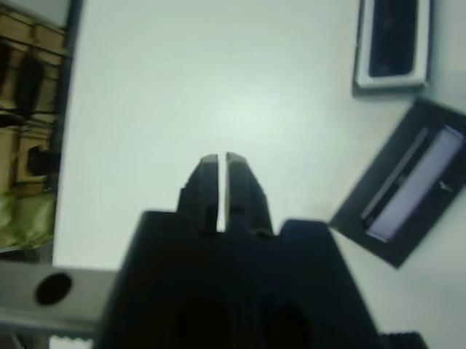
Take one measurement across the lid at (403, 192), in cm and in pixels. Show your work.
Real size ~ 10.8 cm
Edges: (364, 248), (460, 114)
Size in pixels = sqrt((460 - 364)**2 + (248 - 114)**2) = 165 px
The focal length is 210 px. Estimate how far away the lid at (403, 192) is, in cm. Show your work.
Depth = focal length * real size / size in pixels = 210 * 10.8 / 165 = 13.7 cm
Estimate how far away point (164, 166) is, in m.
0.307
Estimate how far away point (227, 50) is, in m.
0.253
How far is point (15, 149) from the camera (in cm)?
193.0
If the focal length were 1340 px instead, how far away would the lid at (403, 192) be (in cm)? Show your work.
Depth = focal length * real size / size in pixels = 1340 * 10.8 / 165 = 87.7 cm
